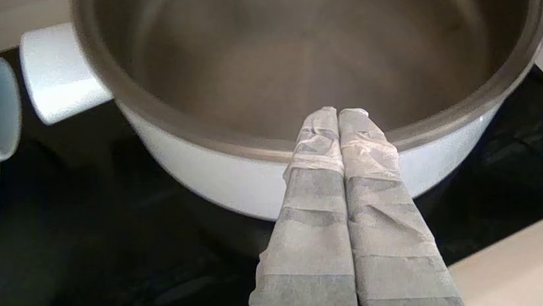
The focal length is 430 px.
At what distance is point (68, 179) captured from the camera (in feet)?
1.15

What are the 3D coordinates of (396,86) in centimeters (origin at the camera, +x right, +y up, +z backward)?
(10.6, 5.6, -36.1)

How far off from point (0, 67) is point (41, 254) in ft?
0.44

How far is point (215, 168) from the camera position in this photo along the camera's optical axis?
0.860ft

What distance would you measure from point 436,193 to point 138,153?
0.792 feet

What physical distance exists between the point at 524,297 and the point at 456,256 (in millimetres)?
54

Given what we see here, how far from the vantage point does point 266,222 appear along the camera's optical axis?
322mm

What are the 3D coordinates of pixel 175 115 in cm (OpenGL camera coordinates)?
(-5.2, 2.0, -24.2)

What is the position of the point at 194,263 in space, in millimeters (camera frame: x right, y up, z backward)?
(-54, -78, -311)

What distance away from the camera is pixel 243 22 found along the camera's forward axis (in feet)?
1.33

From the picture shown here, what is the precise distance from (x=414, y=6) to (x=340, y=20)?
69 millimetres

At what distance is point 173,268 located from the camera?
0.31 meters

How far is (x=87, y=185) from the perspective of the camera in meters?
0.35

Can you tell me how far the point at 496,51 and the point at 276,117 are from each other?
0.568 feet

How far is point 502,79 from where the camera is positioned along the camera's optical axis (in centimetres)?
23.1

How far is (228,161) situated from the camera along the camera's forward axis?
248 mm

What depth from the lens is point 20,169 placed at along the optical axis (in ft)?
1.17

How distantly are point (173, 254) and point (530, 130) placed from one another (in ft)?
1.03
